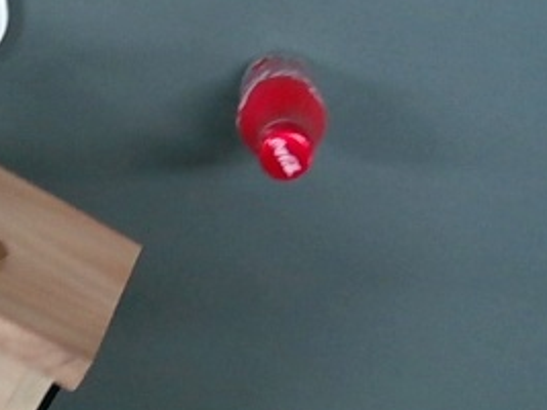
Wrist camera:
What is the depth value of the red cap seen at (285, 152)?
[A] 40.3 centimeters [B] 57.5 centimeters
[A] 40.3 centimeters
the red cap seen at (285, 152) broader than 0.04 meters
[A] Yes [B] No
[B] No
